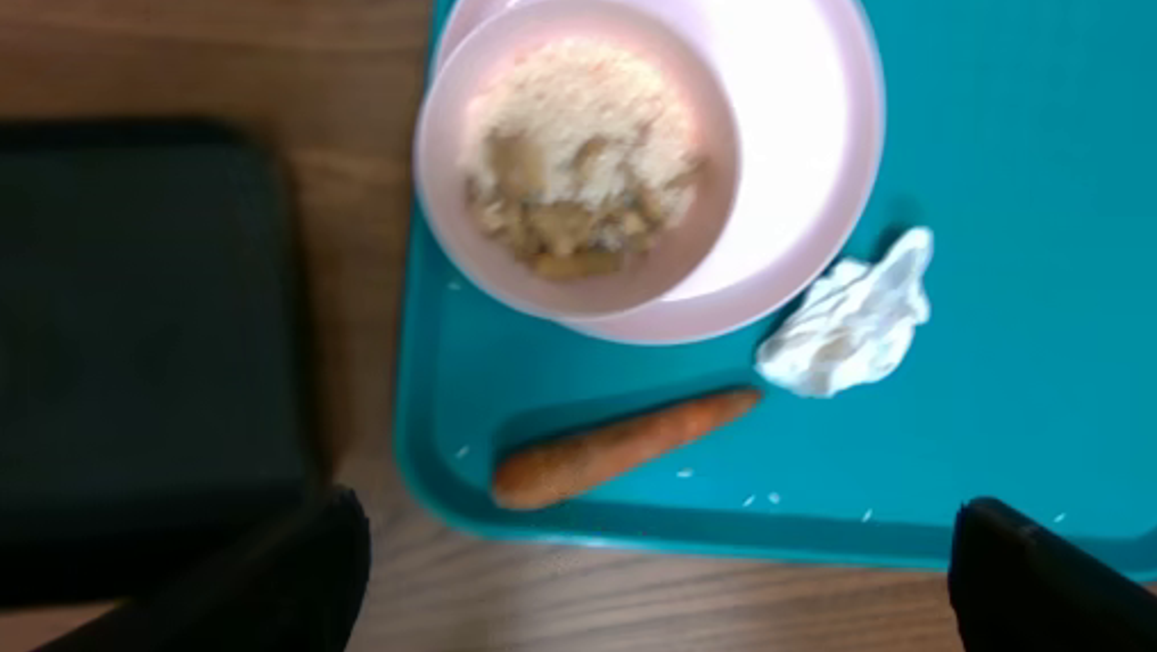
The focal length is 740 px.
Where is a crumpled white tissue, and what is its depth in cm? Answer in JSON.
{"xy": [857, 327], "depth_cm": 32.8}
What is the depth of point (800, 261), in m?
0.325
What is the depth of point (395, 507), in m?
0.337
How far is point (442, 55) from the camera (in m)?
0.291
